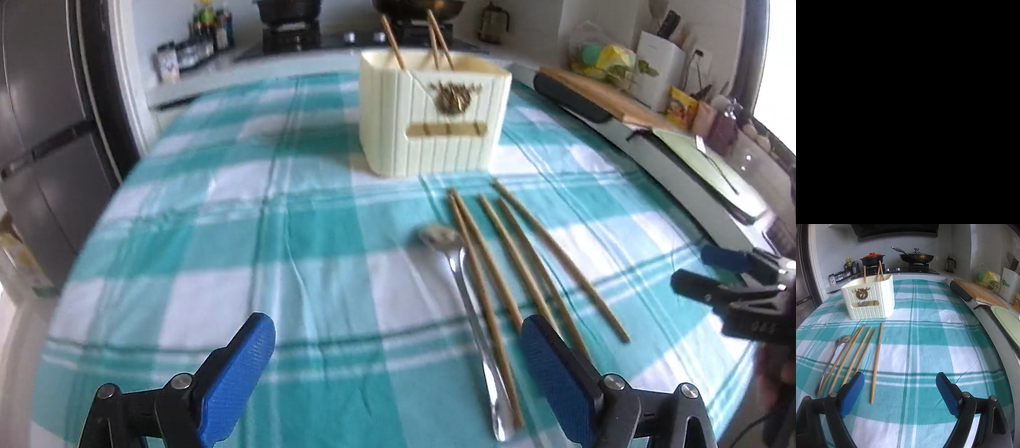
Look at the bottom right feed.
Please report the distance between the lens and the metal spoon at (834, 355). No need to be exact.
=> About 9 inches.
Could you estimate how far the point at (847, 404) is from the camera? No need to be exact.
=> The point at (847, 404) sits about 2 inches away.
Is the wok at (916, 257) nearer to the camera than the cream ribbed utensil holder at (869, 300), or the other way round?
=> The cream ribbed utensil holder is nearer the lens.
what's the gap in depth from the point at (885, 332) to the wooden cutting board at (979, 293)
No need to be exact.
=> About 3 inches further away.
